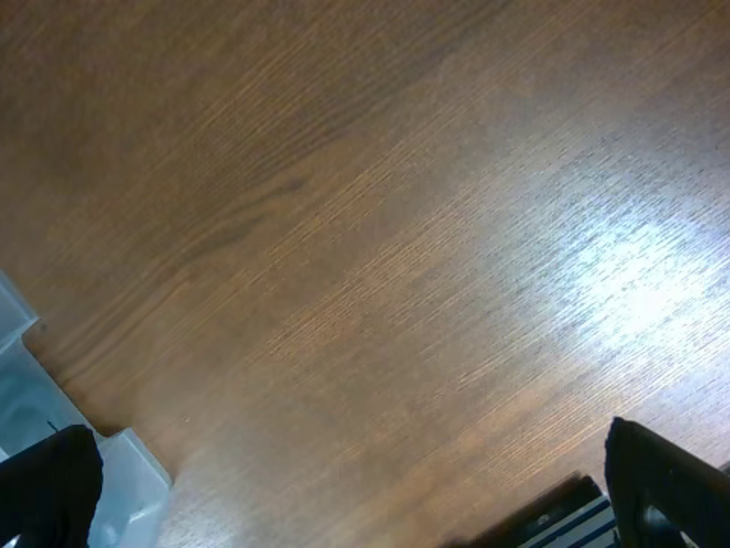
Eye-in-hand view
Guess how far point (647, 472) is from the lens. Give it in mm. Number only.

84

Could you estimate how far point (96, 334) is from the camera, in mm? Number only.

337

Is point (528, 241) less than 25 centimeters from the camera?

no

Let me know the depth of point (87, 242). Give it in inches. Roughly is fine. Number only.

13

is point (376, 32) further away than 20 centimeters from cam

yes

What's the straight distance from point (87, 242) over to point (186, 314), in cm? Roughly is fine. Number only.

8

